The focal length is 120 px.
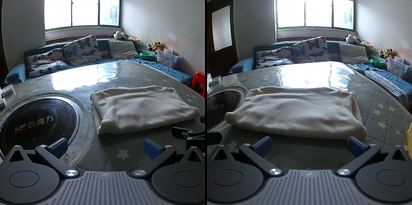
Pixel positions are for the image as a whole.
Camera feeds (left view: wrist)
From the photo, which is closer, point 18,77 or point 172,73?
point 18,77

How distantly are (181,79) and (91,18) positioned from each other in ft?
8.165

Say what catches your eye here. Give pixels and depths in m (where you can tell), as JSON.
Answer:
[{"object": "round table", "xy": [136, 75], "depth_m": 0.482}, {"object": "black induction cooktop", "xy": [37, 119], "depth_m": 0.260}, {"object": "red stool", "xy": [201, 84]}]

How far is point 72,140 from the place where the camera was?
209mm

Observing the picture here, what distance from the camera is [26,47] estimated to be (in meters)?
1.510

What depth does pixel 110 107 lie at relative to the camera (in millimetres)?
240

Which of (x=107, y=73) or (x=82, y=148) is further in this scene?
(x=107, y=73)

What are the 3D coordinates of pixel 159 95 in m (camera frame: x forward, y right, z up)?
(0.300, 0.158, 0.021)

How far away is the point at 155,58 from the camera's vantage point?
194.3 centimetres

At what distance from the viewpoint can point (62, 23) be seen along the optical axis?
2144 millimetres

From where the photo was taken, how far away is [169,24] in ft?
5.183

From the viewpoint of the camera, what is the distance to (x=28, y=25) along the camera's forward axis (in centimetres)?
133.0

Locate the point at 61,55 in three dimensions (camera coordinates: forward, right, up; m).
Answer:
(1.715, -0.665, 0.770)

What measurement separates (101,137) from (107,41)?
7.330 feet

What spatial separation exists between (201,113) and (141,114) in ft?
0.764

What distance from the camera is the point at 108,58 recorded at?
208.5 cm

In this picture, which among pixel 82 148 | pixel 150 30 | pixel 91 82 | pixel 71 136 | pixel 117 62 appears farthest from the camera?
pixel 150 30

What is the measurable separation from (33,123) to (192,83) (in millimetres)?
1895
